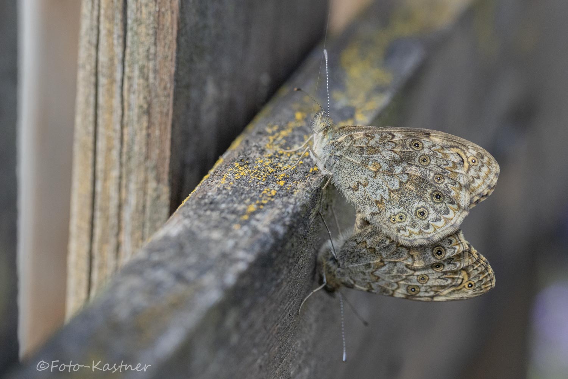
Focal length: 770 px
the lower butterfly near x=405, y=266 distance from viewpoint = 104mm
